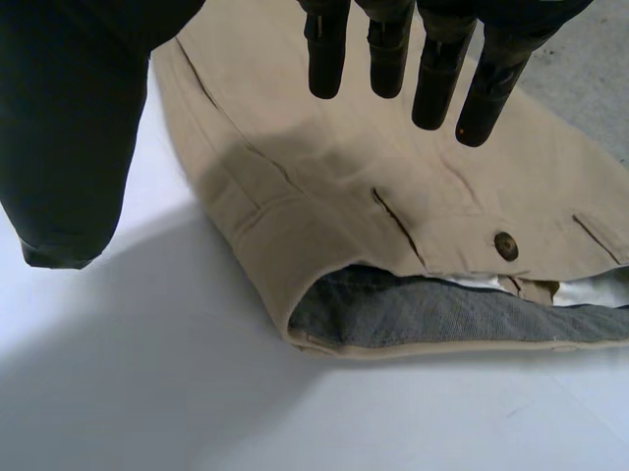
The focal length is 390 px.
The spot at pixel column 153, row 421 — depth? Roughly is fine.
25 cm
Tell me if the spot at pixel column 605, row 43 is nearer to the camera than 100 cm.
yes
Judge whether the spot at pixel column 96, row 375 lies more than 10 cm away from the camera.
yes
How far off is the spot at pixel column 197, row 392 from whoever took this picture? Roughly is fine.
26 cm
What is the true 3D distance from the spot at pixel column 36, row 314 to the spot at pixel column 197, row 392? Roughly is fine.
12 cm
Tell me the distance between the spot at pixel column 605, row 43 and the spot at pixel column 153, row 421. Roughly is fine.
71 cm
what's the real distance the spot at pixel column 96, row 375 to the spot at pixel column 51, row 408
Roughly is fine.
3 cm
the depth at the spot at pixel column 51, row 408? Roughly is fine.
24 cm
